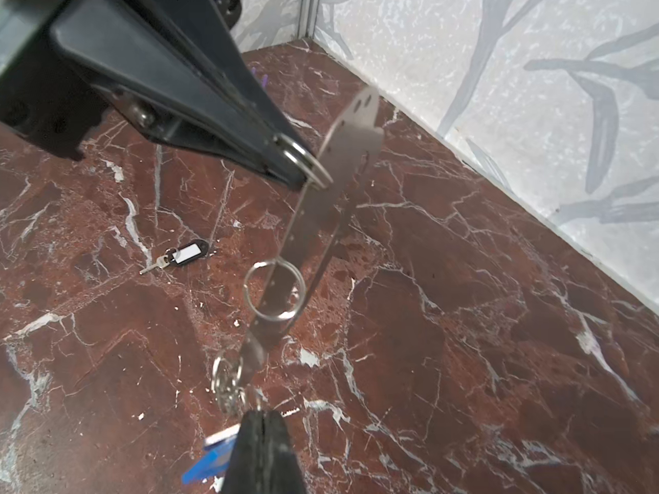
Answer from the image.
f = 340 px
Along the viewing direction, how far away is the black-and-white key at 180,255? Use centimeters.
37.0 cm
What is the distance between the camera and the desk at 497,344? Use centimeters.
40.3 cm
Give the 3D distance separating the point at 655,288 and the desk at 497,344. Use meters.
0.233 m
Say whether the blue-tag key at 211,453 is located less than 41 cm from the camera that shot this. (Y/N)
Y
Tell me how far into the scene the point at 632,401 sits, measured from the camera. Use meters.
0.401 m
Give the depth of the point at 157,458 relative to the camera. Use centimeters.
26.7 cm
